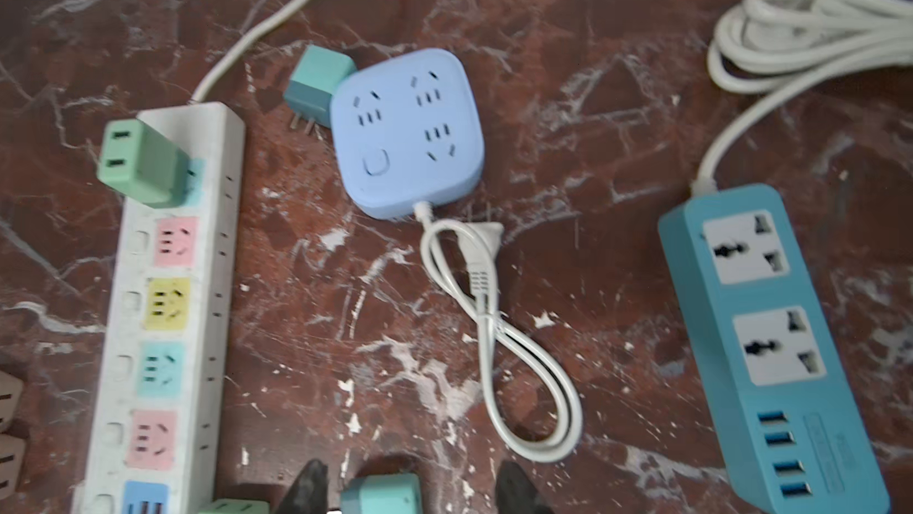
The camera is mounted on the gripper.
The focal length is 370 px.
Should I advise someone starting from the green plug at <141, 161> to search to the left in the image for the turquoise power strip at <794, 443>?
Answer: no
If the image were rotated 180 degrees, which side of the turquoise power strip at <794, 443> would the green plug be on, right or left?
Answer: right
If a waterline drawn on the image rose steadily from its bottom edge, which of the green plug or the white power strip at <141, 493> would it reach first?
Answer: the white power strip
